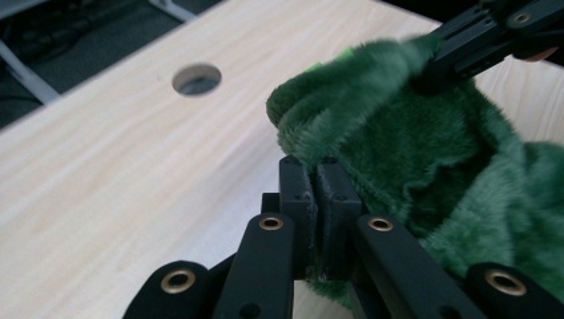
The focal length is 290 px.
How far is the spot at (87,25) from me, looking through this camera (centimeters)? Digits only. Answer: 149.8
The fleece @ (413,152) — depth (centimeters)? Digits only. Answer: 15.4
Compare the depth of the spot at (448,122) and the spot at (112,212). Which is farther? Answer: spot at (112,212)
